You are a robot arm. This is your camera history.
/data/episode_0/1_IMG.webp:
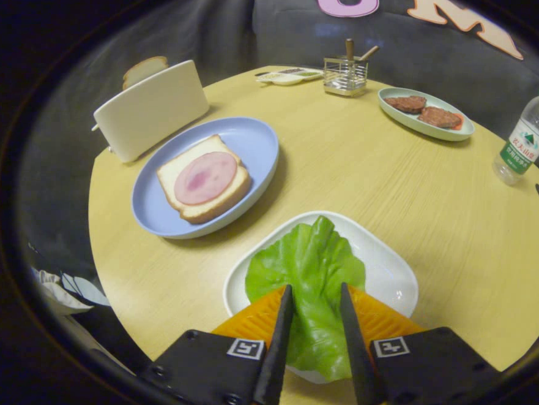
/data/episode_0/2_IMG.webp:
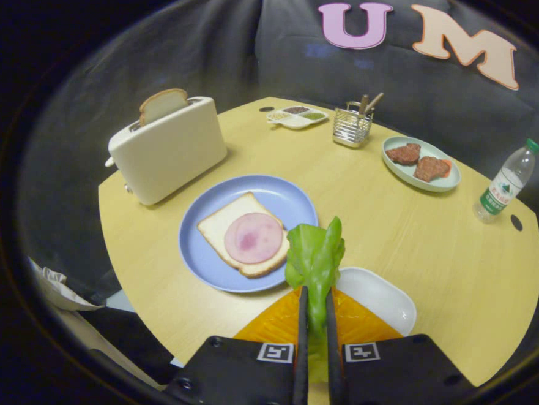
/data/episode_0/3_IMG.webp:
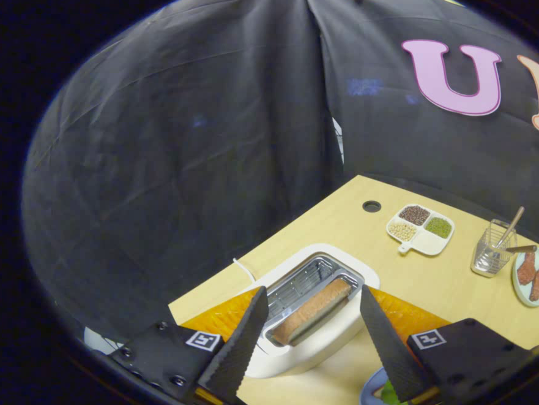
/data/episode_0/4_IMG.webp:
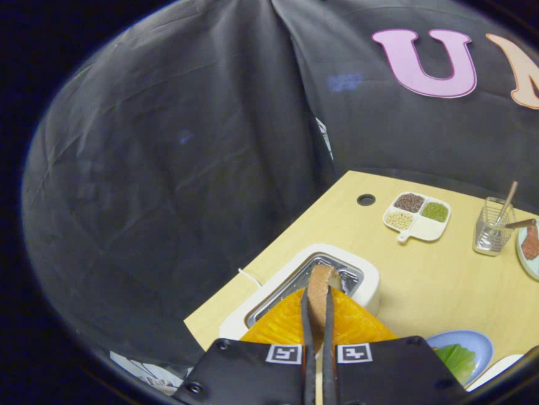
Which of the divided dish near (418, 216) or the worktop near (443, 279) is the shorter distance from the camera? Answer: worktop
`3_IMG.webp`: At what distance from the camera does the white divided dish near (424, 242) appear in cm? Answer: 33.7
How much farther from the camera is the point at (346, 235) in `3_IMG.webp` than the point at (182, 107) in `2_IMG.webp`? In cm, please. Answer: 14.8
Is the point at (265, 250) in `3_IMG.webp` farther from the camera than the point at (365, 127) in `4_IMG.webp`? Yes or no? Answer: no
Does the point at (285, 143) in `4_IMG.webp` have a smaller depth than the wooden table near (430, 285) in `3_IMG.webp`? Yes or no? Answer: no
